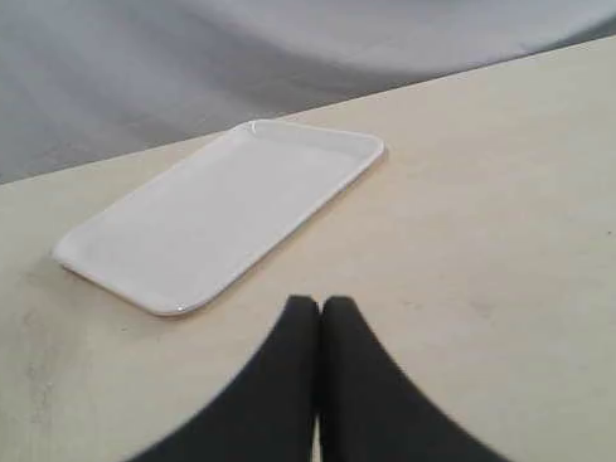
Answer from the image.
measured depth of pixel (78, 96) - 43.5 inches
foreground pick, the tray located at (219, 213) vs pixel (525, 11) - The tray located at (219, 213)
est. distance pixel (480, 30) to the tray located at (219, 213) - 31.7 inches
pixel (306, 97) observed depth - 45.7 inches
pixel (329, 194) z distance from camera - 20.0 inches
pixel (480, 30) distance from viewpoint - 44.7 inches
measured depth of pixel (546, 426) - 12.1 inches
